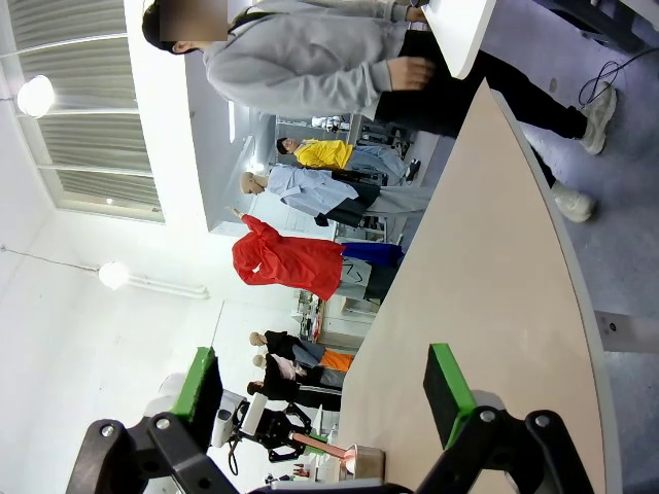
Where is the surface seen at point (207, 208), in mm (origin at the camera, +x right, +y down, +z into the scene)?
(-1415, -521, 4120)

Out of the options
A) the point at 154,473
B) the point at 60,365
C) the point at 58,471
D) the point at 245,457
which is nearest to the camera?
the point at 154,473

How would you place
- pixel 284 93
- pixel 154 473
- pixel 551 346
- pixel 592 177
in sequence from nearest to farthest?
1. pixel 154 473
2. pixel 551 346
3. pixel 284 93
4. pixel 592 177

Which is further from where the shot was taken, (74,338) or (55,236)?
(55,236)

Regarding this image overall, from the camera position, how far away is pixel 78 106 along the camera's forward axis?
308.2 centimetres

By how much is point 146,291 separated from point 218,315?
3.160 feet

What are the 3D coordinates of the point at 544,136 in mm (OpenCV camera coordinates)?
(1044, -574, 1556)

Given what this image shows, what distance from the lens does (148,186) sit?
3.997 metres

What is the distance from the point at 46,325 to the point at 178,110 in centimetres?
287.9

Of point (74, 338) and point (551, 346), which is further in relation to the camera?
point (74, 338)

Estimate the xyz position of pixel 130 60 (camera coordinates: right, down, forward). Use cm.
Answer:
(-181.7, -175.6, 272.4)

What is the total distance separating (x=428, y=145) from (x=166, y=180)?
9.083ft

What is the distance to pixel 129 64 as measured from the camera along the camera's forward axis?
9.053 feet

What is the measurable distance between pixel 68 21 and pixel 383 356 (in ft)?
12.432

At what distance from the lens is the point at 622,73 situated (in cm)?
95.5

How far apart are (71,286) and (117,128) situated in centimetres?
200.7

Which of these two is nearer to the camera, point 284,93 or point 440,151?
point 284,93

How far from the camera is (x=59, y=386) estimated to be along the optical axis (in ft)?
10.107

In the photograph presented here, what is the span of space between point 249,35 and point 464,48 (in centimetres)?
63.6

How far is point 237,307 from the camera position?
4694 mm

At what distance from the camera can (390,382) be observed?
68.9 cm

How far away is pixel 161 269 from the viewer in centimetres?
460.7

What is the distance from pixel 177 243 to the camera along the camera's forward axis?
4.492m
